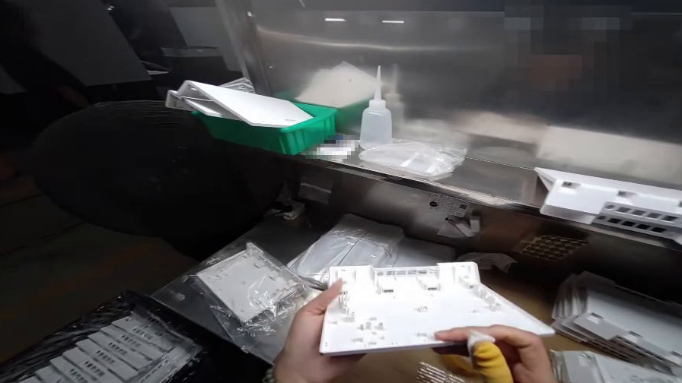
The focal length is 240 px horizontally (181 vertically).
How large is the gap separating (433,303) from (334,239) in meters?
0.46

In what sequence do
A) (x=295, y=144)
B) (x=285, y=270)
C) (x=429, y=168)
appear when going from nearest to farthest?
(x=429, y=168) → (x=295, y=144) → (x=285, y=270)

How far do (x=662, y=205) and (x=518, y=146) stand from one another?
0.22 metres

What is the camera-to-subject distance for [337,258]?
0.64 m

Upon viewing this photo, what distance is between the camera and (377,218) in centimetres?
82.5

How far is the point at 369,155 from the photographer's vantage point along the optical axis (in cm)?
47.1

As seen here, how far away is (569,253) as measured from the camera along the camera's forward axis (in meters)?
0.49

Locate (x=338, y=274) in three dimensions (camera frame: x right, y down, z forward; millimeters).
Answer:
(-3, 158, 329)

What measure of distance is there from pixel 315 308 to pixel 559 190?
366 millimetres

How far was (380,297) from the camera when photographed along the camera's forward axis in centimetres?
28.8

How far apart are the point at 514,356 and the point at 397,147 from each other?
447 millimetres

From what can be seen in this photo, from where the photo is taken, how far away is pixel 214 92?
430 mm

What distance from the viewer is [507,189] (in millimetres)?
403

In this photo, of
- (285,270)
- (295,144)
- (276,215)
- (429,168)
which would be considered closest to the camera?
(429,168)

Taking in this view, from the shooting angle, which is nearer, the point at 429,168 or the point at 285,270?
the point at 429,168

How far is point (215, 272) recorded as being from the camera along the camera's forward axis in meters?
0.65

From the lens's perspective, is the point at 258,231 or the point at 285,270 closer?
the point at 285,270

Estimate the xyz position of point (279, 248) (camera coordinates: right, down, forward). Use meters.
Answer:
(-0.224, 0.285, 0.901)

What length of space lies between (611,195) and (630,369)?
41.9 centimetres

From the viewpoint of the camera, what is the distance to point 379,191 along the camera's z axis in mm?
886

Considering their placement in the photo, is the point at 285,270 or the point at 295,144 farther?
the point at 285,270

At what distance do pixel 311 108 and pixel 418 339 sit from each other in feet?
1.95

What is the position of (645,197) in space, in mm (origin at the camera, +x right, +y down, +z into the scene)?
(381, 8, 246)
